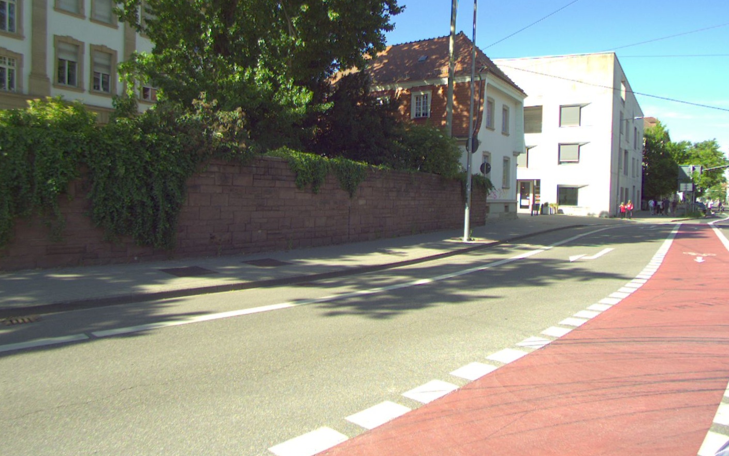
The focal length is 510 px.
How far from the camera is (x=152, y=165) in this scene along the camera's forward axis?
10.2 meters

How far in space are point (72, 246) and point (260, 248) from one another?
178 inches

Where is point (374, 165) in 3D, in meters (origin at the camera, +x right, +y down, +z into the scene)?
(0.29, -2.02, 17.15)

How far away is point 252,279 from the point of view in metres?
9.40

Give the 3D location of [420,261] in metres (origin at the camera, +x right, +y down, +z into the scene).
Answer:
(1.39, 0.83, 13.33)

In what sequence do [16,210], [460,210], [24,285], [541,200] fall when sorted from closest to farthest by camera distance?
[24,285]
[16,210]
[460,210]
[541,200]

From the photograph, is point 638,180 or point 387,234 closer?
point 387,234

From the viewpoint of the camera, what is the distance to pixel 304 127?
53.7 feet

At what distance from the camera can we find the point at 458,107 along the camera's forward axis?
1121 inches

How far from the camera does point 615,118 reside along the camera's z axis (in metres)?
45.3

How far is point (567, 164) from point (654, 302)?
41.8 metres

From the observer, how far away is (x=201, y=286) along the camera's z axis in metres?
8.57

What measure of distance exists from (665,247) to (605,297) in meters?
10.5

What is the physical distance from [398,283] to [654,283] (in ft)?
15.7

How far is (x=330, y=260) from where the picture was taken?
12.0 meters

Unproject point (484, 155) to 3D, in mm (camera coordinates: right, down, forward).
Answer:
(6653, -3939, 29325)

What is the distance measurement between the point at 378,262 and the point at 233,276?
3.95m

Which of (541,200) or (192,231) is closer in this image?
(192,231)

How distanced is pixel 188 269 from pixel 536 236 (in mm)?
16588

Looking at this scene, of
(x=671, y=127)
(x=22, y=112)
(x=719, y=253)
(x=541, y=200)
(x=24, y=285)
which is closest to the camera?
(x=24, y=285)

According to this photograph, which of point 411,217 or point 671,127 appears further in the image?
point 671,127

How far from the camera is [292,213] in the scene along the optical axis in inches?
543

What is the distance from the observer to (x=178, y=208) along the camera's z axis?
10.7 m
